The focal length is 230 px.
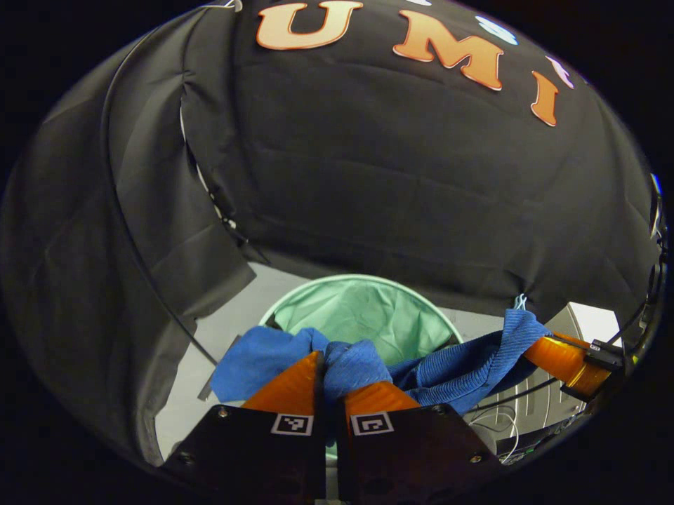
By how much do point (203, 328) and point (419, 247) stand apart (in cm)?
101.9

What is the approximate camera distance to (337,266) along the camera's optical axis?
3.356 feet

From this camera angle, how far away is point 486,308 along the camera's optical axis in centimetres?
106.6

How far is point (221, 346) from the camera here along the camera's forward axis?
0.78m

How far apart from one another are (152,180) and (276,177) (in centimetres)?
45.1

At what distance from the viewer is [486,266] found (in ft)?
2.94

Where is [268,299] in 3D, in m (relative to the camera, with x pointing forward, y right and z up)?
(0.979, -0.314, -0.247)

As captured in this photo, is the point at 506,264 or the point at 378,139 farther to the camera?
the point at 506,264

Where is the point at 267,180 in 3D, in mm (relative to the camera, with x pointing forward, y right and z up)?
(746, -250, 296)

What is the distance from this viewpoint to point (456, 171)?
627 mm

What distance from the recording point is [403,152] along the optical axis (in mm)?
616

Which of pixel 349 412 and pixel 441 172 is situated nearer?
pixel 349 412

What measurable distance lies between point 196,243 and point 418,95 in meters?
0.96

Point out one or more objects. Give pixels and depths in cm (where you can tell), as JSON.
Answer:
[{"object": "blue garment", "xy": [366, 365]}, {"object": "black cloth wall", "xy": [415, 189], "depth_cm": 70.4}, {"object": "round mint-green laundry hamper", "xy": [366, 308], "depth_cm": 46.2}]

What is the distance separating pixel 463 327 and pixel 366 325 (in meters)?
0.87

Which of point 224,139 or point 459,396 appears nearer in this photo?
point 459,396

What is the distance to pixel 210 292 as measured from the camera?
2.835 feet

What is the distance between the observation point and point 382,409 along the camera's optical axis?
80mm
